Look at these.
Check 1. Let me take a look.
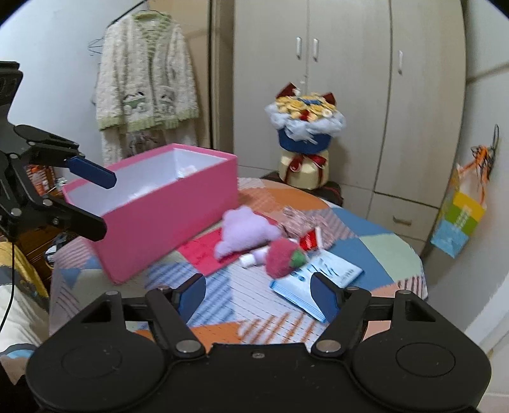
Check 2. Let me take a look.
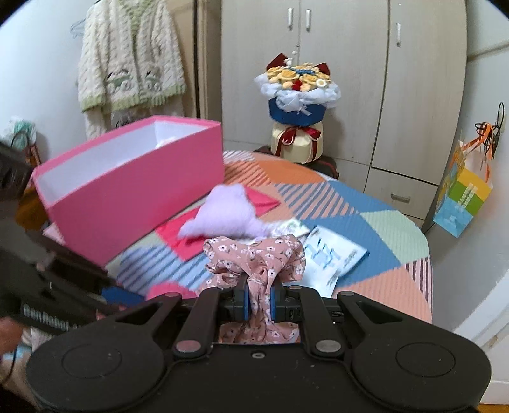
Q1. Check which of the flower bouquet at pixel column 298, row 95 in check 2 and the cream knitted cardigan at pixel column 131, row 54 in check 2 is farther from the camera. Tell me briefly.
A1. The cream knitted cardigan is more distant.

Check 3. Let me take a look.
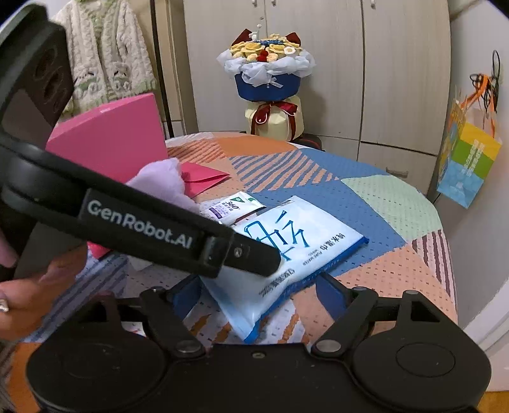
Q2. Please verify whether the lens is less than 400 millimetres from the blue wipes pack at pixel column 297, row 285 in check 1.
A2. Yes

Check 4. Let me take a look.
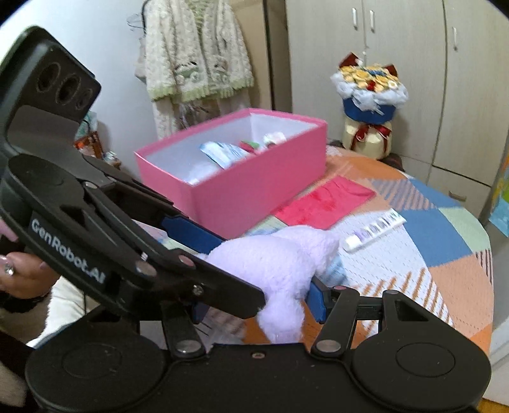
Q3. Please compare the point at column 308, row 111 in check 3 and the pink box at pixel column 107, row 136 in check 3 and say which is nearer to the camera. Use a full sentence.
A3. The pink box at pixel column 107, row 136 in check 3 is closer to the camera.

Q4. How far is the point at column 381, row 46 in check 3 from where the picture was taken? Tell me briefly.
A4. About 561 millimetres from the camera.

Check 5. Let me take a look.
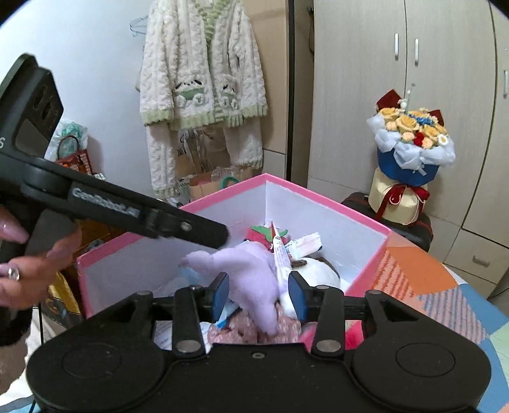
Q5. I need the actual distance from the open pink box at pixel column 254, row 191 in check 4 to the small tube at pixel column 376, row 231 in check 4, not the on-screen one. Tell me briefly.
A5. Somewhere around 176 millimetres.

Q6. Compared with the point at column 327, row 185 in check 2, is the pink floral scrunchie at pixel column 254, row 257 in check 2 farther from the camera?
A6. No

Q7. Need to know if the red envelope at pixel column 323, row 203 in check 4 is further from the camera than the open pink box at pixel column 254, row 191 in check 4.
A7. Yes

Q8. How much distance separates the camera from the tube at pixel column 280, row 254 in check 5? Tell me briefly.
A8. Looks like 253 millimetres.

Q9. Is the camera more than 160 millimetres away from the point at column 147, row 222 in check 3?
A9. No

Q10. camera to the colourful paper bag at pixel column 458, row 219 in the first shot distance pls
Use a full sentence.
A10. The colourful paper bag at pixel column 458, row 219 in the first shot sits about 478 millimetres away.

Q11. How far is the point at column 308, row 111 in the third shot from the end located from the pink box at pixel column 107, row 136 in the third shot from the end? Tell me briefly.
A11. Just about 762 millimetres.

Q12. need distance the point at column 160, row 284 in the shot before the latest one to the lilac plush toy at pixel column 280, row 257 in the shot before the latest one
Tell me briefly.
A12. Around 68 millimetres, point to point.

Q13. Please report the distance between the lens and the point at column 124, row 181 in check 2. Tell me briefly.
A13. Depth: 247 millimetres.

